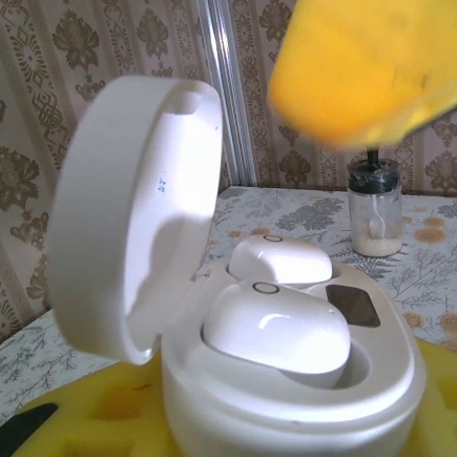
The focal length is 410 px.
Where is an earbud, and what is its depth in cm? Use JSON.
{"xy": [270, 257], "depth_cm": 7.9}
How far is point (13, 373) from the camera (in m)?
0.393
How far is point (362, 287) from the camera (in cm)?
7.8
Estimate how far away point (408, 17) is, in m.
0.077
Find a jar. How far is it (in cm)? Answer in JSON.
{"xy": [375, 191], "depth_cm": 47.4}
